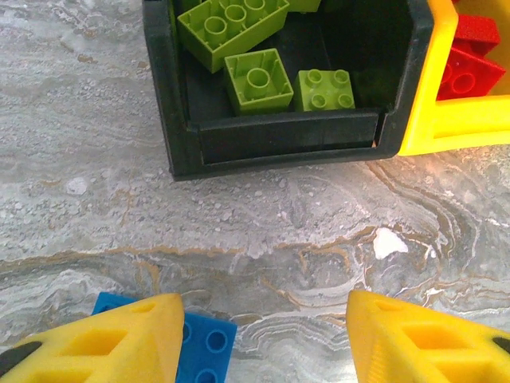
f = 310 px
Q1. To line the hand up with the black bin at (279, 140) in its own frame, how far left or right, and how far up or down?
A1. 8 mm right, then 29 mm up.

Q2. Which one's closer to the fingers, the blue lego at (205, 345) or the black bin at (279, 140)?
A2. The blue lego.

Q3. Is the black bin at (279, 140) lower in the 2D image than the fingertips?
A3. No.

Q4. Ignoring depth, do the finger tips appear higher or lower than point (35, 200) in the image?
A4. Lower.

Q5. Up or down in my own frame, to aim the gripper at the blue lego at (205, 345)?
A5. Down.

